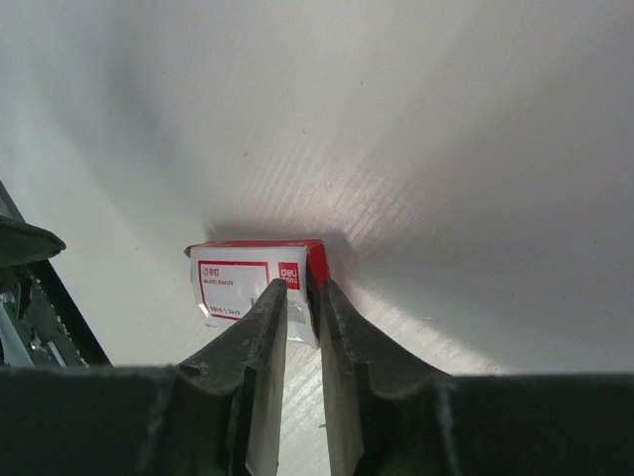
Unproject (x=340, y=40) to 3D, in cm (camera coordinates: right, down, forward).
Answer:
(0.7, -6.3, 13.5)

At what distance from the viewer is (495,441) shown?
0.101 ft

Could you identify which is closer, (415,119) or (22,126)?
(415,119)

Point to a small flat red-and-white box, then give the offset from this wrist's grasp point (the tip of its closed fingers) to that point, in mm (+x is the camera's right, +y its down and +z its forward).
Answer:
(247, 278), offset (-22, -1, 18)

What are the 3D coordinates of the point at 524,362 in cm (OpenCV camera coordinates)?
(6.0, 3.6, 12.4)

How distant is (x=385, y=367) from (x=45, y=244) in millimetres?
188

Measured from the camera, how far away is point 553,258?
113 mm

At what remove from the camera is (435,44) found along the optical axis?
0.386ft

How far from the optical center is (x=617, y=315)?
107mm

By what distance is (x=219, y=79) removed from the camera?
0.173m

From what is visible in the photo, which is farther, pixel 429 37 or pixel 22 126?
pixel 22 126

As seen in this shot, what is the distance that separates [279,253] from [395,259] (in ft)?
0.138

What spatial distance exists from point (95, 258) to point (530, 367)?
0.888ft

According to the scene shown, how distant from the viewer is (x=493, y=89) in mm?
111

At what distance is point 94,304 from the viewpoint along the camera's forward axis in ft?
1.013

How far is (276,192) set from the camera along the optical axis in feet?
0.552

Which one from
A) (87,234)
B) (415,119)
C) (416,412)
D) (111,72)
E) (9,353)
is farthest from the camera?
(9,353)

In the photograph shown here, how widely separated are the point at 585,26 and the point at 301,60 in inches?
3.29
